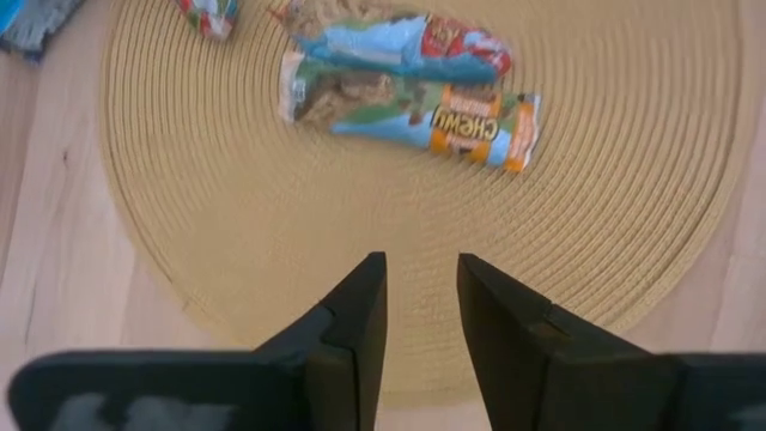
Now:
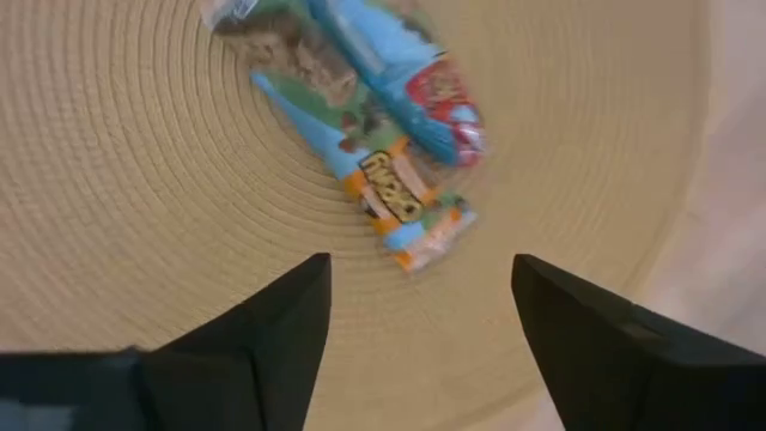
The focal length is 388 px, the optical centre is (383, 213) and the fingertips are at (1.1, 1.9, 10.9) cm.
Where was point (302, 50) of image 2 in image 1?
[346, 88]
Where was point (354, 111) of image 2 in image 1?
[403, 95]
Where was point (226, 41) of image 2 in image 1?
[304, 120]
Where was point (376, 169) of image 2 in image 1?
[444, 119]
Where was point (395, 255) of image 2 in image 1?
[505, 167]
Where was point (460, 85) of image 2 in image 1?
[457, 24]
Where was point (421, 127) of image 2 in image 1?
[451, 68]
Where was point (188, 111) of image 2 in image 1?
[312, 179]
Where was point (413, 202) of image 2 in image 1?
[487, 121]
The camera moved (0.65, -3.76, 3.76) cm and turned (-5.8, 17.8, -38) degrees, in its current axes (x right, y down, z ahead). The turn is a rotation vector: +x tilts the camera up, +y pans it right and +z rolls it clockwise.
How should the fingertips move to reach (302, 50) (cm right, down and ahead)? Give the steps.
Same point in image 1: (346, 88)
Lens distortion: small
Corrected for the turn = (346, 88) rotated by (5.8, -17.8, 38) degrees = (331, 2)
Shift in y = 2 − 50 = -48 px
Pixels from centre = 2 − 213 = -211 px
Depth = (focal length × move down − pixels from centre × move ahead) / shift = (388 × (-3.76) − (-211) × 3.76) / (-48) = (-1458.88 − (-793.36)) / (-48) = -665.52 / (-48) = 13.9 cm
Right of the camera = (x − centre x) × depth / focal length = (302 − 383) × 13.9 / 388 = -2.9 cm
Down from the camera = (y − centre y) × depth / focal length = (50 − 213) × 13.9 / 388 = -5.8 cm
Offset = (right, down, depth) − fingertips = (-2.9, -5.8, 13.9) − (1.1, 1.9, 10.9) = (-4.0, -7.7, 3.0) cm
Would closing now pinch that exact spot? no
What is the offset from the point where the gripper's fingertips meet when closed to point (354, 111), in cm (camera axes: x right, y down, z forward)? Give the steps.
Same point in image 1: (403, 95)
Lens distortion: small
Corrected for the turn = (403, 95) rotated by (5.8, -17.8, 38) degrees = (373, 53)
Shift in y = 53 − 111 = -58 px
Pixels from centre = 53 − 213 = -160 px
Depth = (focal length × move down − pixels from centre × move ahead) / shift = (388 × (-3.76) − (-160) × 3.76) / (-58) = (-1458.88 − (-601.6)) / (-58) = -857.28 / (-58) = 14.8 cm
Right of the camera = (x − centre x) × depth / focal length = (354 − 383) × 14.8 / 388 = -1.1 cm
Down from the camera = (y − centre y) × depth / focal length = (111 − 213) × 14.8 / 388 = -3.9 cm
Offset = (right, down, depth) − fingertips = (-1.1, -3.9, 14.8) − (1.1, 1.9, 10.9) = (-2.2, -5.8, 3.9) cm
Would closing now pinch that exact spot? no
